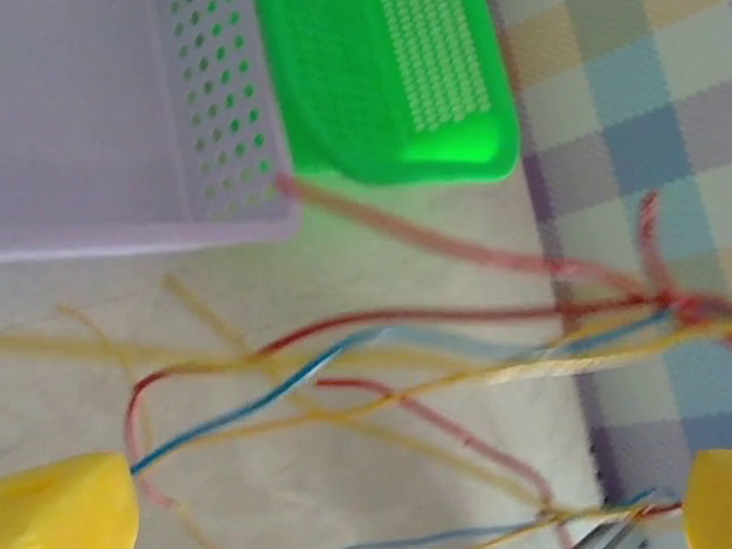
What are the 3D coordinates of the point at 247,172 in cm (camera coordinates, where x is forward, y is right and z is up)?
(37.3, -6.5, 5.7)

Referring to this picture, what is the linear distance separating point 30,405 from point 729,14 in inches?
29.59

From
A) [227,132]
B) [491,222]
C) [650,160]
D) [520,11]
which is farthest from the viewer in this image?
[520,11]

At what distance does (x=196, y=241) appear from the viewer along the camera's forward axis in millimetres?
302

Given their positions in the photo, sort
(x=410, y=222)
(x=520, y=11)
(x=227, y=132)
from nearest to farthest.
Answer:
1. (x=227, y=132)
2. (x=410, y=222)
3. (x=520, y=11)

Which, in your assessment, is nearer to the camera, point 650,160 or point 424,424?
point 424,424

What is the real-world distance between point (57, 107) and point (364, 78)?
0.902ft

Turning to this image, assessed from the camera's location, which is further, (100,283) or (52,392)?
(100,283)

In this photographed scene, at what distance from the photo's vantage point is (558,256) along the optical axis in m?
0.838

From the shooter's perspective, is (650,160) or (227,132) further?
(650,160)

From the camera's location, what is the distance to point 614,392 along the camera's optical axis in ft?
2.619

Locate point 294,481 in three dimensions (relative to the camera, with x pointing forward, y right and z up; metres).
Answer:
(0.420, -0.043, -0.125)

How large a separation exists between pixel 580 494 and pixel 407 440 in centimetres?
28.2

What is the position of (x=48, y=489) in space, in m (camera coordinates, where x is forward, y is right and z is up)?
(0.082, -0.037, -0.025)

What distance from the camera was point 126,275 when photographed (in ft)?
1.201

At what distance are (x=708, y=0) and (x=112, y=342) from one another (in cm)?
71.0

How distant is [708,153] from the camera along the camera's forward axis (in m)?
0.719

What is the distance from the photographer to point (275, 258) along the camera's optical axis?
45.0 centimetres

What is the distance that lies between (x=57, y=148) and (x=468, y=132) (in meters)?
0.323

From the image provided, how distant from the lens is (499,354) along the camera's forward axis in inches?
24.95

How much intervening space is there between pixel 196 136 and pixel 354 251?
161mm

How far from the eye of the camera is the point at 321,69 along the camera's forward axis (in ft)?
1.718

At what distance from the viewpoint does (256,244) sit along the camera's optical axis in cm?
44.0
